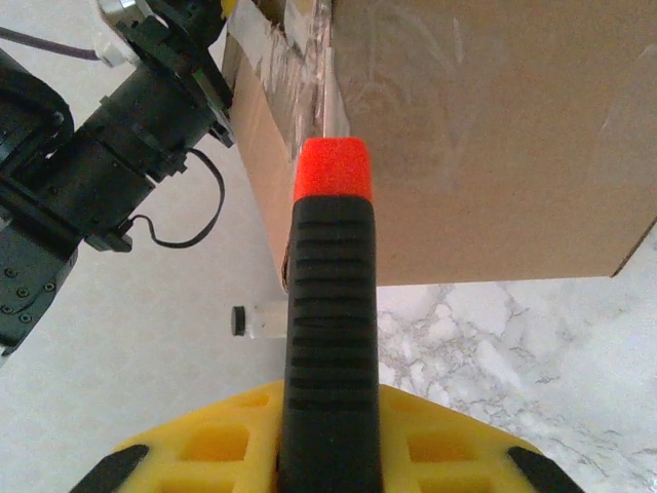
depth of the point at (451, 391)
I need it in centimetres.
29.8 cm

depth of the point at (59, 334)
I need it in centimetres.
61.2 cm

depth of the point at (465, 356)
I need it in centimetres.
28.5 cm

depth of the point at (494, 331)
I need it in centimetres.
26.1 cm

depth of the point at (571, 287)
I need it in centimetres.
21.2 cm

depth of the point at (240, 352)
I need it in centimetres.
71.9 cm

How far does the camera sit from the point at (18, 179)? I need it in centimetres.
22.1 cm

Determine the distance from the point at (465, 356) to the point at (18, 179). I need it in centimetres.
29.8 cm

